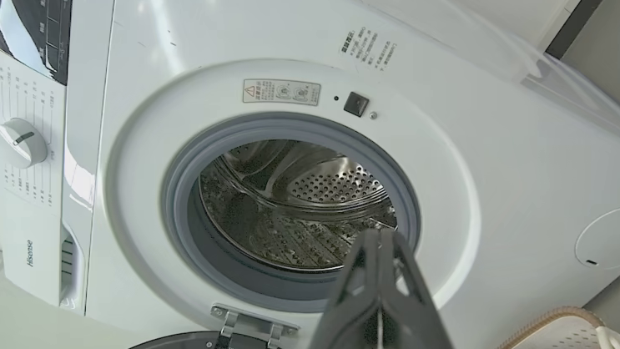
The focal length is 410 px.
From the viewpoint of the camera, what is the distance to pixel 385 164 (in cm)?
48.1

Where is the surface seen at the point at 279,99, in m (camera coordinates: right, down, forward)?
(-0.031, -0.078, 0.458)

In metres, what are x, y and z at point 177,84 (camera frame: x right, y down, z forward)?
(-0.133, -0.090, 0.456)

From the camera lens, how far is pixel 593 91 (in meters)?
0.70

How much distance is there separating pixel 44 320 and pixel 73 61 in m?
1.12

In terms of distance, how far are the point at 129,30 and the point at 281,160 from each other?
1.684 feet

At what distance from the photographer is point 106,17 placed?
42.3cm

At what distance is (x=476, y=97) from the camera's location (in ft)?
1.33

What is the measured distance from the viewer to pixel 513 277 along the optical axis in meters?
0.53

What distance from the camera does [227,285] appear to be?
2.069 ft

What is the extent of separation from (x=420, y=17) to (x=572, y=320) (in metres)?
0.40

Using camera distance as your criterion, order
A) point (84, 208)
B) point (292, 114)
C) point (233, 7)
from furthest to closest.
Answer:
point (84, 208) → point (292, 114) → point (233, 7)

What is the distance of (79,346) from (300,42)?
122.3cm

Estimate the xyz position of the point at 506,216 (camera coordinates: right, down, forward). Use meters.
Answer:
(0.241, 0.050, 0.477)

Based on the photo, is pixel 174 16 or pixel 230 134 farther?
pixel 230 134

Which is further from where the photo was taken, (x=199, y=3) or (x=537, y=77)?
(x=537, y=77)

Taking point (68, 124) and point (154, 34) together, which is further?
point (68, 124)

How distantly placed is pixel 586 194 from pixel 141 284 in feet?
1.99

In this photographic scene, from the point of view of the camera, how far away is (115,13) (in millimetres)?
419

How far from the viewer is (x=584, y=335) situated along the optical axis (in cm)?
46.5

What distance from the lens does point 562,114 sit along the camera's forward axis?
403mm

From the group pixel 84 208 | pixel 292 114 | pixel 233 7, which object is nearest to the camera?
pixel 233 7

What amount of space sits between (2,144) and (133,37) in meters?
0.23
